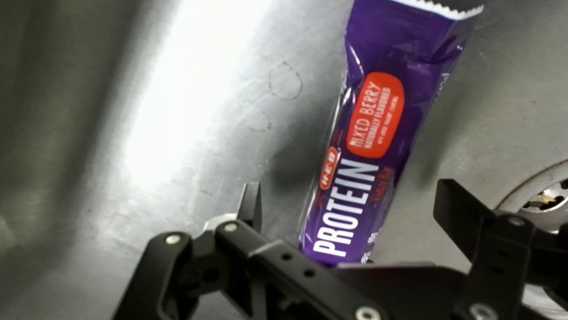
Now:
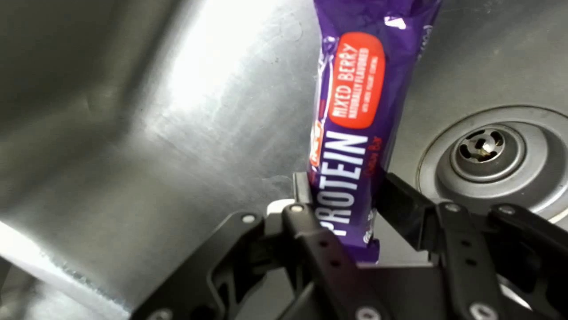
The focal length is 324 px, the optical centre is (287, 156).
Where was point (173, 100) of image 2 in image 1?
[132, 192]
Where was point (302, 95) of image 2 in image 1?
[310, 168]
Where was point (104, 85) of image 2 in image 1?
[27, 189]
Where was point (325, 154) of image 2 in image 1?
moved
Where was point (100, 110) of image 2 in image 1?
[26, 225]
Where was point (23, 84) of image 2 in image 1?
out of view
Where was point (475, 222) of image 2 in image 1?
on the gripper
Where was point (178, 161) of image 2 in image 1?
hidden
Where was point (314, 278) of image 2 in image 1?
on the gripper
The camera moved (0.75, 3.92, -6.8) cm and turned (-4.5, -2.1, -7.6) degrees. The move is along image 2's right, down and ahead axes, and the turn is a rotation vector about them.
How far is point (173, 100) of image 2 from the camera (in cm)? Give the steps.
In image 1: (132, 192)
Lens distortion: small
Corrected for the turn = (132, 192) rotated by (4.5, 2.1, 7.6) degrees = (145, 147)
Parallax in y = 147 − 100 = 47 px
Pixels from centre = 147 − 156 = -9 px
Depth = (focal length × move down − pixels from centre × move ahead) / parallax = (324 × 3.92 − (-9) × (-6.8)) / 47 = (1270.08 − 61.2) / 47 = 1208.88 / 47 = 25.7 cm
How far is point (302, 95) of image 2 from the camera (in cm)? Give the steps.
In image 1: (310, 168)
Lens distortion: small
Corrected for the turn = (310, 168) rotated by (4.5, 2.1, 7.6) degrees = (322, 146)
Parallax in y = 146 − 95 = 51 px
Pixels from centre = 146 − 156 = -10 px
Depth = (focal length × move down − pixels from centre × move ahead) / parallax = (324 × 3.92 − (-10) × (-6.8)) / 51 = (1270.08 − 68) / 51 = 1202.08 / 51 = 23.6 cm
